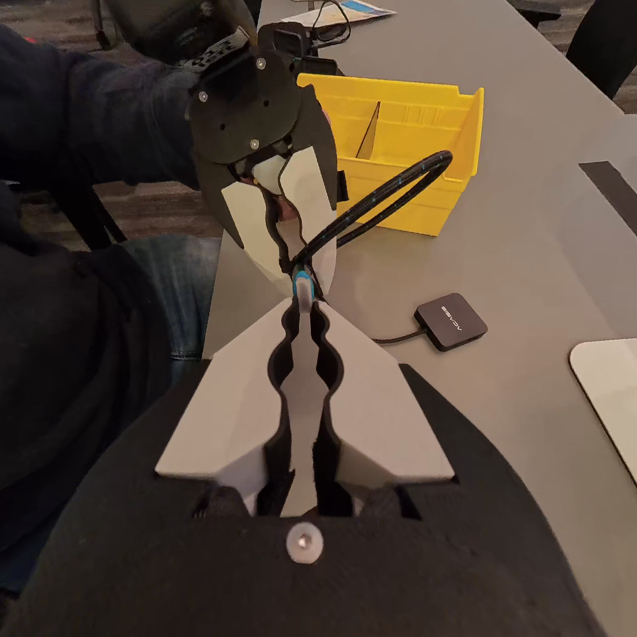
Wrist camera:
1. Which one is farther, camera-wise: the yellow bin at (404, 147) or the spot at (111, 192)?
The spot at (111, 192), I'd say.
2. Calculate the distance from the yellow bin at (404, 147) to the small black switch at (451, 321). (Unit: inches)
Straight line: 13.6 in.
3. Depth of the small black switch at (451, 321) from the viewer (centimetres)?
The camera is 35.7 cm from the small black switch at (451, 321).
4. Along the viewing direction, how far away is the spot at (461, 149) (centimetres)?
Estimated at 45.5 cm.
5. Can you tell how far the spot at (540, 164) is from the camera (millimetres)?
The spot at (540, 164) sits about 540 mm away.
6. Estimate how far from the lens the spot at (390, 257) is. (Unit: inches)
It's roughly 17.0 in from the lens.
